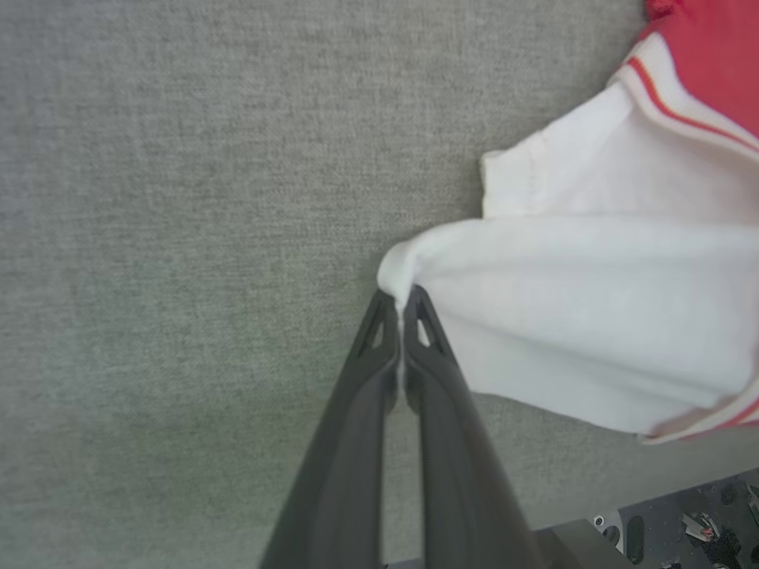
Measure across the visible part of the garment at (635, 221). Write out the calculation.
Actual size: about 12.5 cm
Edges: (635, 47), (635, 431)
Size in the image = 431 - 47 = 384 px
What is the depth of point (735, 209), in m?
0.11
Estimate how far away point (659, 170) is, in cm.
11.2
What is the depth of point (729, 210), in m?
0.11
